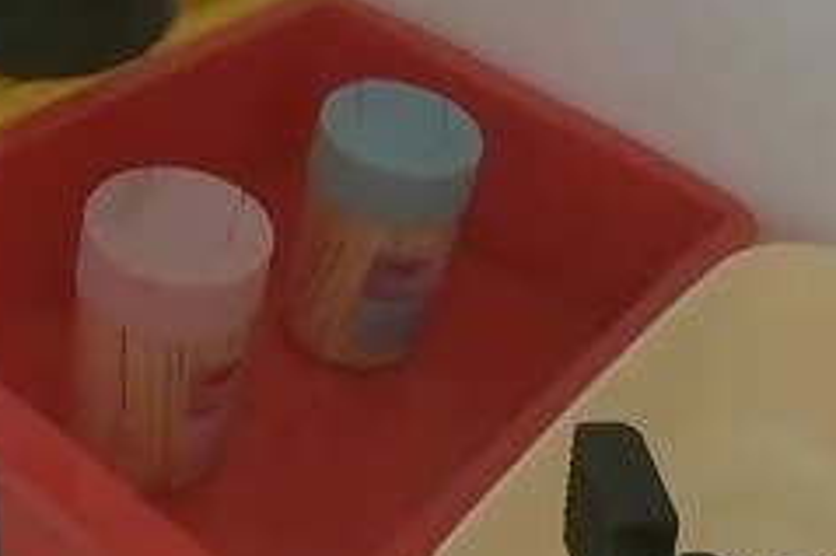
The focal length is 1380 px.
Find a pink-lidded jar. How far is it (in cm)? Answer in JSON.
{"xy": [176, 246], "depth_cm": 34.6}
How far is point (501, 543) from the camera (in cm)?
32.5
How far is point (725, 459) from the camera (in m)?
0.427
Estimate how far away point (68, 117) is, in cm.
40.7
